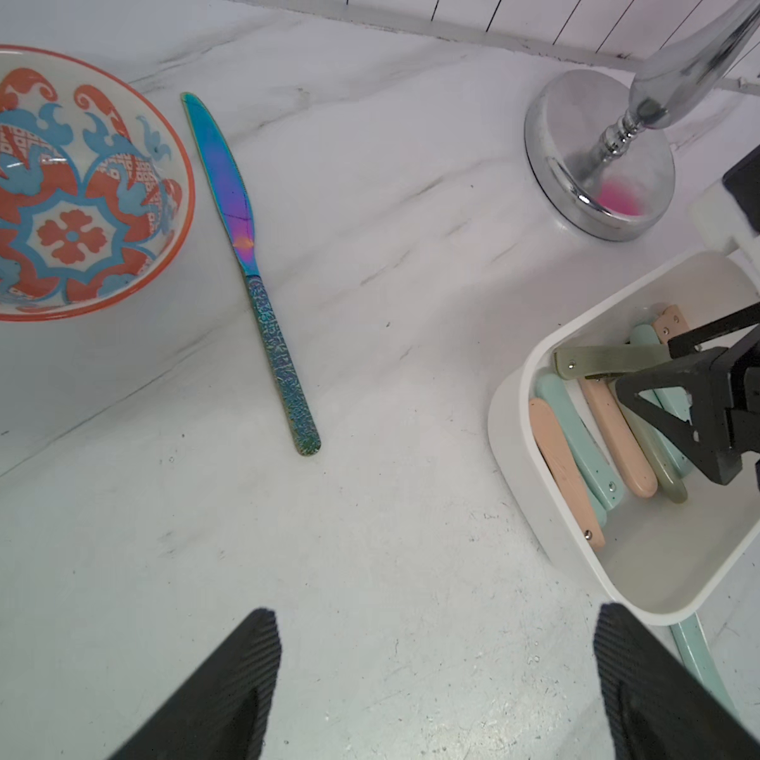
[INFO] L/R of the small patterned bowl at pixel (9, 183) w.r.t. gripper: Left.
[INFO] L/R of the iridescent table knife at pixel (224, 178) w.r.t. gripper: Left.
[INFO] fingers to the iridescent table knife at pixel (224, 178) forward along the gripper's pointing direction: 22.2cm.
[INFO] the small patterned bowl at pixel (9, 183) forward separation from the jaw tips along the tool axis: 16.8cm.
